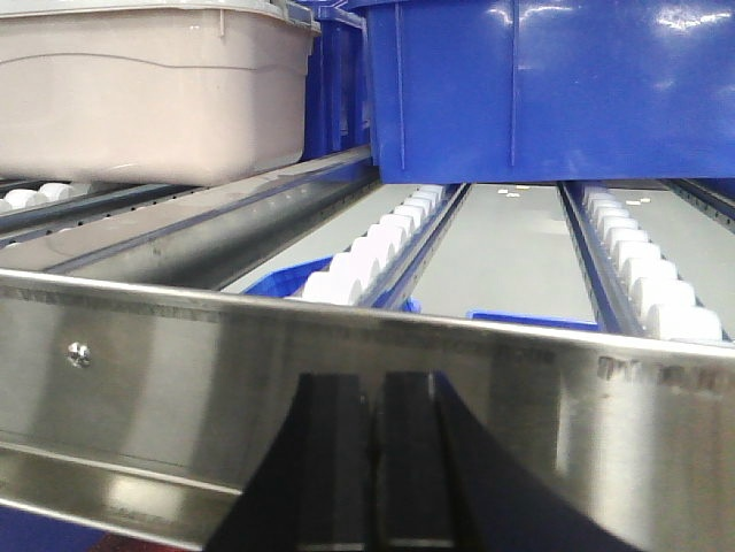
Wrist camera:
Can you tell how far the spot at x=85, y=87 is from the camera? I need it in mm. Leave out the unit.

471

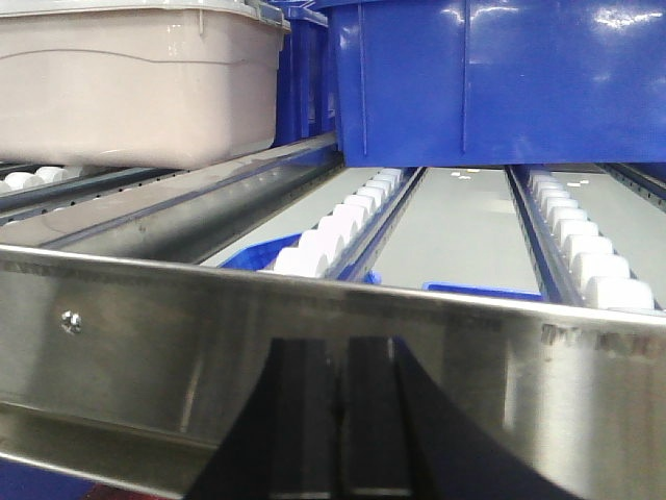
Can you tell how far the bin located at x=136, y=88 is from the camera? I need it in mm. Leave out the unit.

460

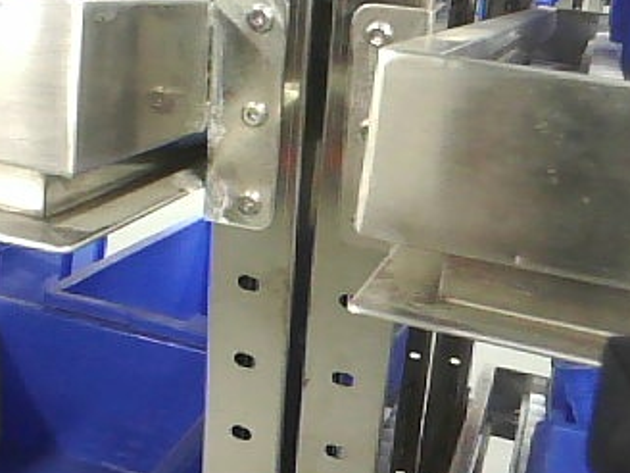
Can you tell how far the small bolted bracket located at x=248, y=110 is from the camera? I need it in mm. Leave out the unit.

452

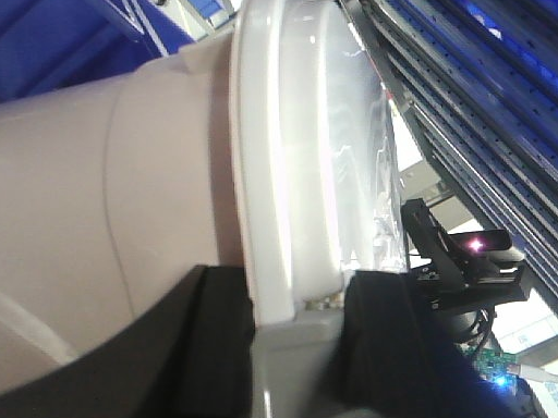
Can you tell how far the white bin located at x=63, y=226 is from the camera? I need it in mm. Leave out the unit.

143

